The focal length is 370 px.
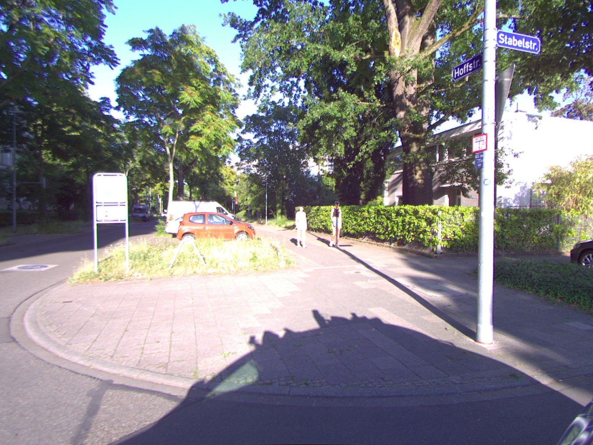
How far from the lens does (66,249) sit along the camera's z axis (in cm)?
1491

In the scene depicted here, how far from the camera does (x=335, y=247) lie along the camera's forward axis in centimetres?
1362

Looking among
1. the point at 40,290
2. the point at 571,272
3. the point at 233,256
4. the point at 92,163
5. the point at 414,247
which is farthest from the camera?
the point at 92,163

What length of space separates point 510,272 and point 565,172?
8774 millimetres

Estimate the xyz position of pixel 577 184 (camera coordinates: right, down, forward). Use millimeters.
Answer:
(10157, -1310, 13010)

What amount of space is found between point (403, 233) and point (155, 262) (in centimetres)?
837

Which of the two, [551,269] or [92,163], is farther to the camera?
[92,163]

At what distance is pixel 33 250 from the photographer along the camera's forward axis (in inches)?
560

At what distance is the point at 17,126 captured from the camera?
24119mm

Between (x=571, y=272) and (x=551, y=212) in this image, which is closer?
(x=571, y=272)

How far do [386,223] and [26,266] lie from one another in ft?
38.3

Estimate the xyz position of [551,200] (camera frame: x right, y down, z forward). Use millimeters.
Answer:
(10175, -830, 14391)

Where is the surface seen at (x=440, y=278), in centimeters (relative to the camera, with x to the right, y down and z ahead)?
(313, 117, 788)

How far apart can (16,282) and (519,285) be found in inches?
415

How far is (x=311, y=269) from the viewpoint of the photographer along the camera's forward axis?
29.8ft

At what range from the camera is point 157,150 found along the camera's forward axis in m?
28.4

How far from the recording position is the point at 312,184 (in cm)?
4153

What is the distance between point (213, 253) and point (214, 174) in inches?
1957

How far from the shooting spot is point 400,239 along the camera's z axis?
14.1 meters

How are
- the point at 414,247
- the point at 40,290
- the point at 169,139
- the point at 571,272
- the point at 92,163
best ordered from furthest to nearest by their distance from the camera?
the point at 92,163 → the point at 169,139 → the point at 414,247 → the point at 40,290 → the point at 571,272

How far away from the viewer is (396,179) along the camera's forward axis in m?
27.3

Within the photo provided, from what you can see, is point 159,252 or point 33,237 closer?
point 159,252

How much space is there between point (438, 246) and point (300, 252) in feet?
14.7
